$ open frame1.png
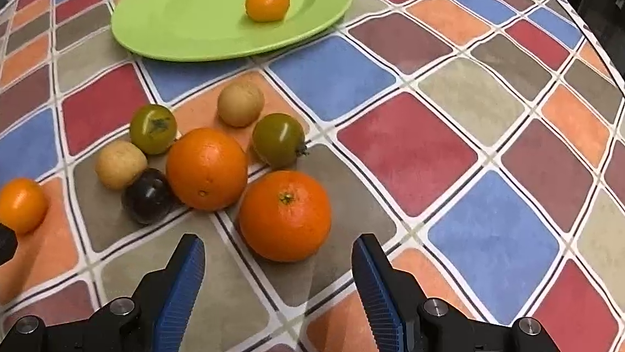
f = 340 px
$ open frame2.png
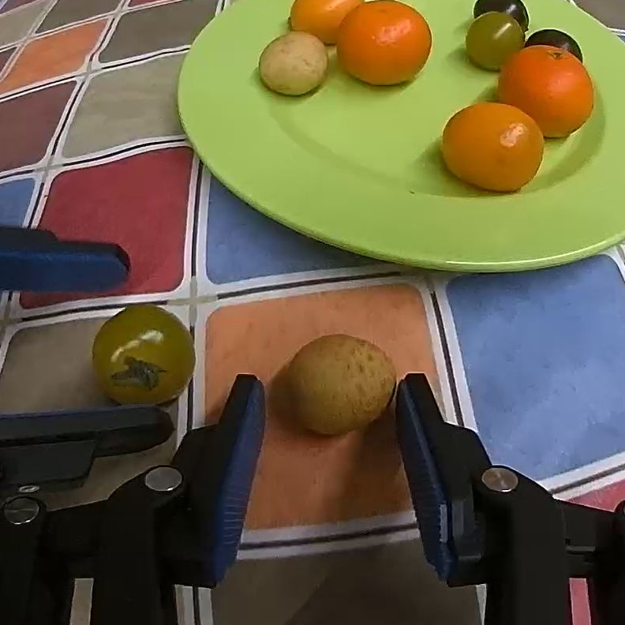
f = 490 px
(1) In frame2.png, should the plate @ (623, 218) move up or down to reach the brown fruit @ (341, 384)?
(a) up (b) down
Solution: (b) down
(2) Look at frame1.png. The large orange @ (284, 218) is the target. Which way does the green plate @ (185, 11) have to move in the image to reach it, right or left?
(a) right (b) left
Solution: (a) right
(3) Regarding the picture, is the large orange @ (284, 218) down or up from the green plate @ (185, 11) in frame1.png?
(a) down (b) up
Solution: (a) down
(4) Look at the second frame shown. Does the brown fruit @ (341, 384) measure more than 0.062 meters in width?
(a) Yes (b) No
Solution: (b) No
